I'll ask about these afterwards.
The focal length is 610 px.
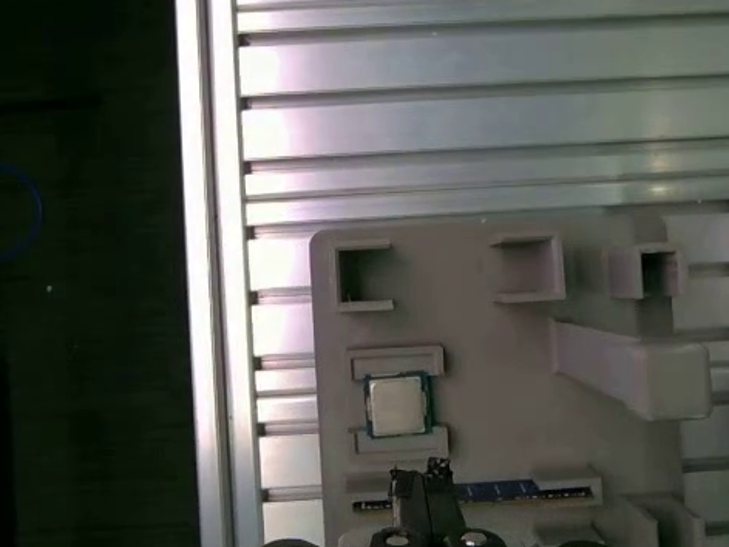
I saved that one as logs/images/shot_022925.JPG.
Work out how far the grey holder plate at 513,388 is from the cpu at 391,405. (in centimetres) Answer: 7.5 cm
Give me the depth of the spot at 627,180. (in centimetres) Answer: 37.3 cm
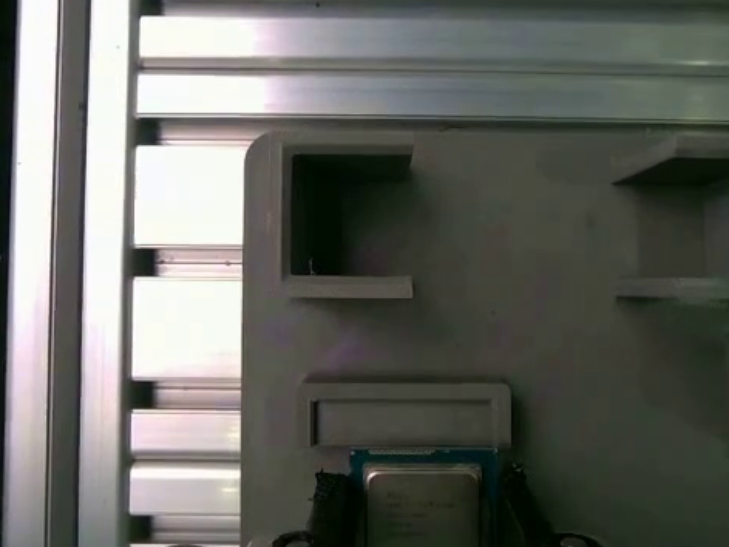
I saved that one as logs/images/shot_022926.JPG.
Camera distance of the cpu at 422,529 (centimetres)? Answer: 14.5 cm
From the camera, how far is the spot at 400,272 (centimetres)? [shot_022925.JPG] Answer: 36.9 cm
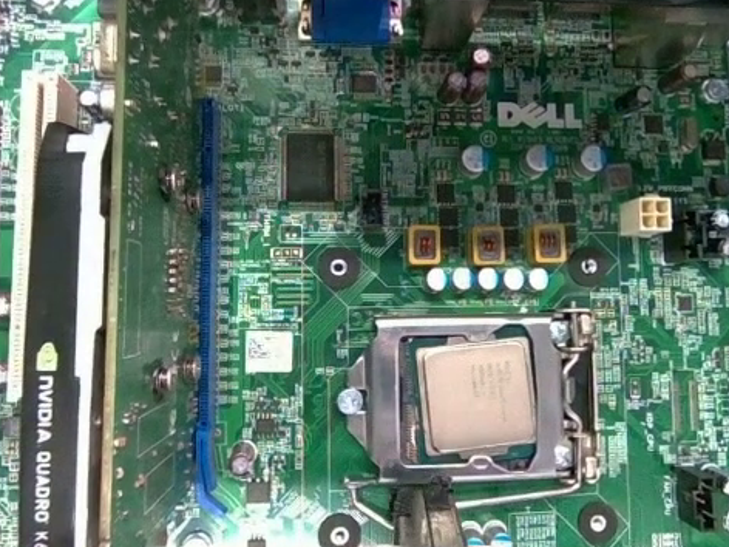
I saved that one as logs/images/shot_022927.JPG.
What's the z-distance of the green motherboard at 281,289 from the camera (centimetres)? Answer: 17.7 cm
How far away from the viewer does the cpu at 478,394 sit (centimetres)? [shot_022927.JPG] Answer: 17.3 cm
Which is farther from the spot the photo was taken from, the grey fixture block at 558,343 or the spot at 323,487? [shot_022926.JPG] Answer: the grey fixture block at 558,343
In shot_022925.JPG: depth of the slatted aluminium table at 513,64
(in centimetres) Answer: 37.4 cm
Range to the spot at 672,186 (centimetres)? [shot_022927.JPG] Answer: 18.6 cm
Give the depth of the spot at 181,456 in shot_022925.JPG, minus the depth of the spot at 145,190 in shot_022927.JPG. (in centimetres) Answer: 111.7 cm
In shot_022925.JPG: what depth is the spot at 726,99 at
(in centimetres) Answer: 37.2 cm
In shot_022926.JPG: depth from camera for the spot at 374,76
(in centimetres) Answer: 18.7 cm
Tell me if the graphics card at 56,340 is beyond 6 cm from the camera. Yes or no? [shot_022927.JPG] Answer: yes
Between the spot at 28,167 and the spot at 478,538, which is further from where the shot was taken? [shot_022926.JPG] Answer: the spot at 28,167
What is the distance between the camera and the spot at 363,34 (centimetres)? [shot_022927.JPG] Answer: 17.7 cm
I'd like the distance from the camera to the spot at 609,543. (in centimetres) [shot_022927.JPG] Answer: 17.8 cm
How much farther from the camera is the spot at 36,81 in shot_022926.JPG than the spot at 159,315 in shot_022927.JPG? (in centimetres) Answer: 6.2 cm
